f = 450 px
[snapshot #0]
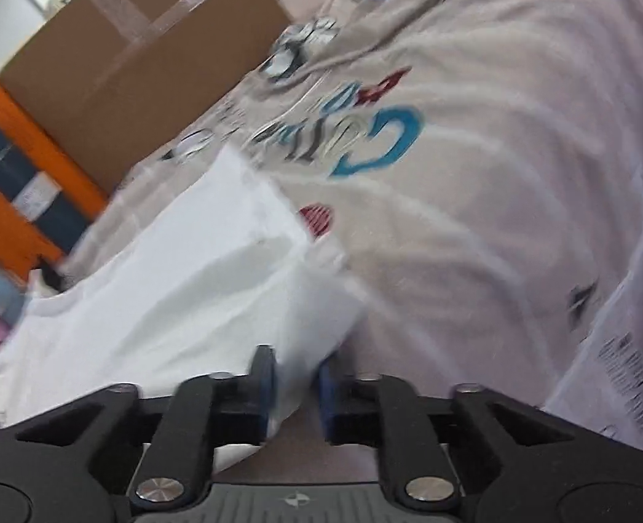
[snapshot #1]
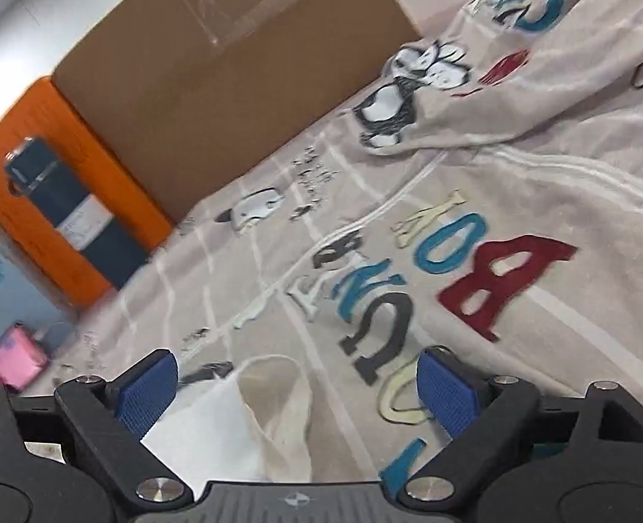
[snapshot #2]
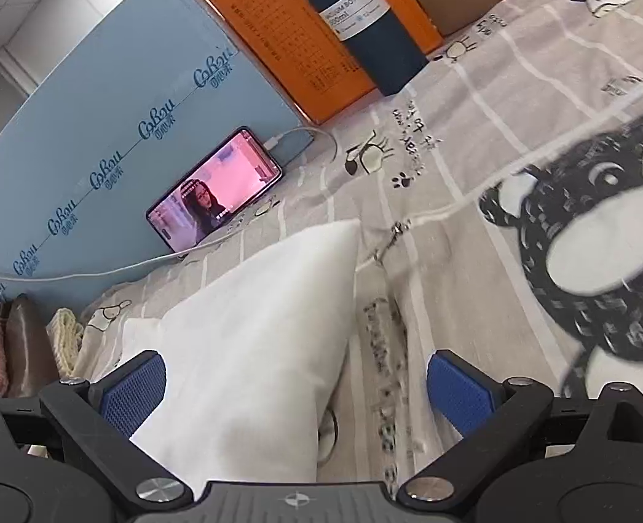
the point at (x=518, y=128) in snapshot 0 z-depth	19.9 cm
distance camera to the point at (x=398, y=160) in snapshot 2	31.0 cm
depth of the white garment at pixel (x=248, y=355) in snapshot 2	18.0 cm
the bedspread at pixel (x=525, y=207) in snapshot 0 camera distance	18.9 cm
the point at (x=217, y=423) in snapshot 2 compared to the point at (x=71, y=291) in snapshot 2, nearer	The point at (x=217, y=423) in snapshot 2
